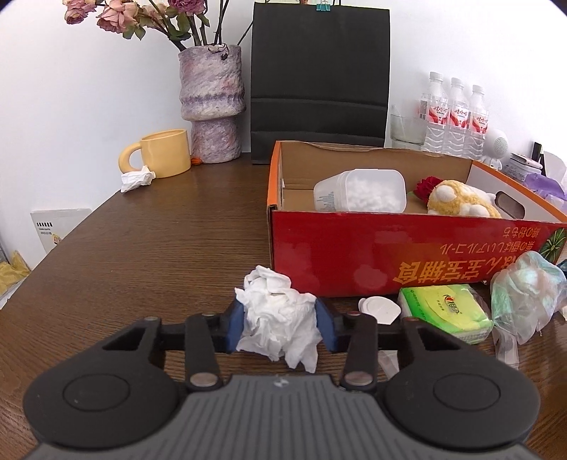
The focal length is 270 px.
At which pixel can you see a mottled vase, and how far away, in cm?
(211, 103), 43.3 cm

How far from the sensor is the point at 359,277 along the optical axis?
173mm

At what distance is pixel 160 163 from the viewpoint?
434 mm

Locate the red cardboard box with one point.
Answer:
[355,248]

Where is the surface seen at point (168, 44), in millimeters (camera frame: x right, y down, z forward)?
(-271, -459, 459)

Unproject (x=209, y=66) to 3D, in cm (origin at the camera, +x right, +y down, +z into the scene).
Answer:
(-13.3, -31.1, 39.4)

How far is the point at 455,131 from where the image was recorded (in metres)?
0.482

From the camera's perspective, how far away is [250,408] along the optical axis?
48 mm

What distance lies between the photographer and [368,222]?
0.150m

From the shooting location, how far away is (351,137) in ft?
1.511

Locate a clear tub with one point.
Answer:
(362, 191)

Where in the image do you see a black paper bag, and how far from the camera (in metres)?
(319, 82), 0.414 metres

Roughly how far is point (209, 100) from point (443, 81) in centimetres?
53.0

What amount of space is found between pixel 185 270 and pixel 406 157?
1.092 feet

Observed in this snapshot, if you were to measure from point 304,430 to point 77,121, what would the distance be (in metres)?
0.886

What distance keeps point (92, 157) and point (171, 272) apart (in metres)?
0.668

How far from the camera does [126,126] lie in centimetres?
56.9

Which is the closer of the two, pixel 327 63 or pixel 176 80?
pixel 327 63

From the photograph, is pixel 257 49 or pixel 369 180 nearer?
pixel 369 180

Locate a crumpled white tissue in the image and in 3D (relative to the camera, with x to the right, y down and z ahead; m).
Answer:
[270, 283], at (-0.007, 0.027, 0.152)

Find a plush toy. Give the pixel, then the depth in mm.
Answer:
(458, 202), 238 mm

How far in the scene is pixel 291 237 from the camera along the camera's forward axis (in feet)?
0.512

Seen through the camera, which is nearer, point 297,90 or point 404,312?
point 404,312
